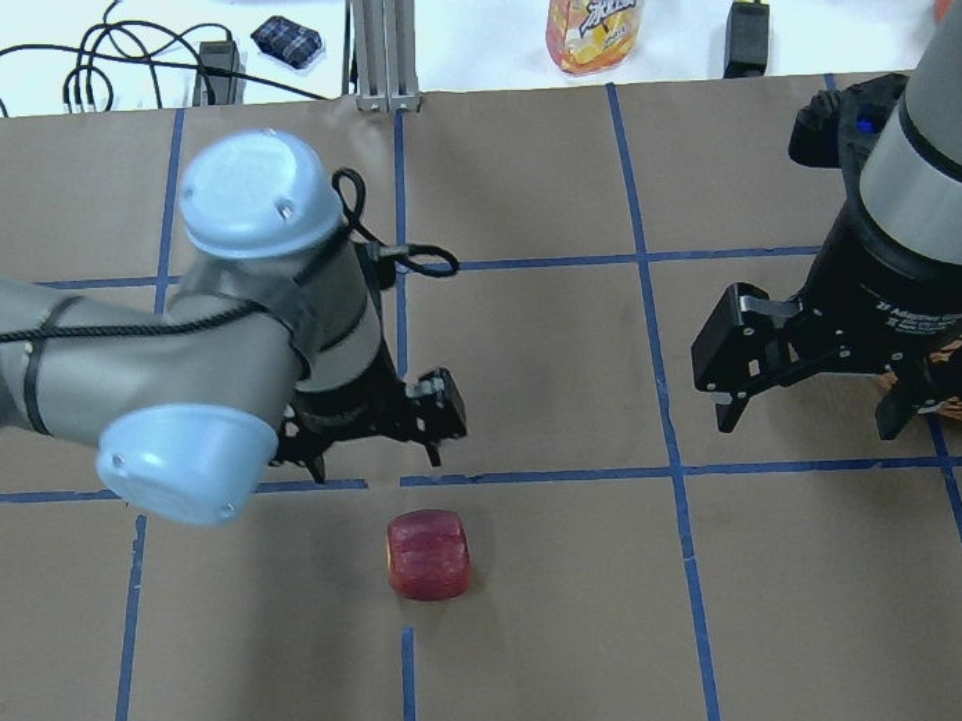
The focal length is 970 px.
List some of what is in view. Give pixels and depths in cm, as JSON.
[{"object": "small dark blue pouch", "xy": [295, 44], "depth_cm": 120.4}, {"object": "yellow juice bottle", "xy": [583, 36], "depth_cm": 113.9}, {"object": "black power adapter", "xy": [746, 25], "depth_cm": 118.2}, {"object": "aluminium frame post", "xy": [382, 32], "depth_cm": 97.2}]
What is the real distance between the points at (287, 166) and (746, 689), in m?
0.569
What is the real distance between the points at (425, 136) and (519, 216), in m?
0.147
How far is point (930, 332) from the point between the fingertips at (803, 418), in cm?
13.4
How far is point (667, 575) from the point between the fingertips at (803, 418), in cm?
29.0
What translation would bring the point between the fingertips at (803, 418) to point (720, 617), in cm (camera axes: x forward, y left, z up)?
25.2, -3.9, -14.8
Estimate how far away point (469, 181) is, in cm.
102.9
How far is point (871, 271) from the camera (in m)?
0.418
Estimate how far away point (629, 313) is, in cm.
94.4
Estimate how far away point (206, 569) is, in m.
0.861
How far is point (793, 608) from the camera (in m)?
0.816
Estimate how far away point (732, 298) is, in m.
0.486
